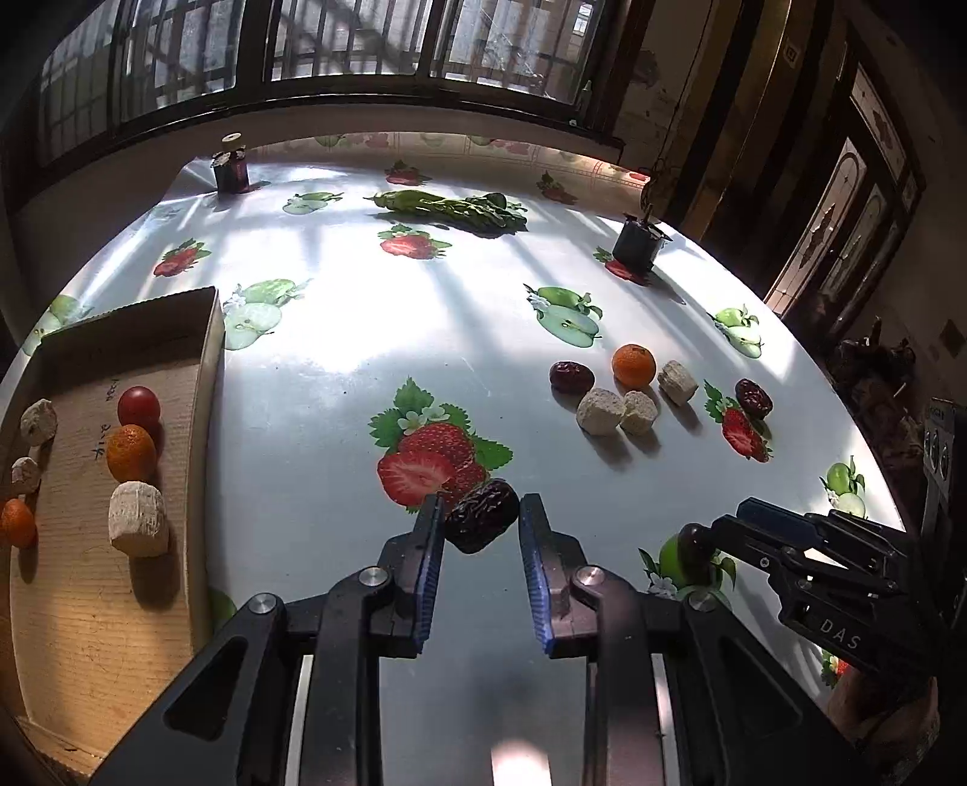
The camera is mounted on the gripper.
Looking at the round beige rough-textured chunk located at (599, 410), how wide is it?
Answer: It's about 2.8 cm across.
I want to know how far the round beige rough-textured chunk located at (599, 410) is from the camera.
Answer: Somewhere near 22.0 cm.
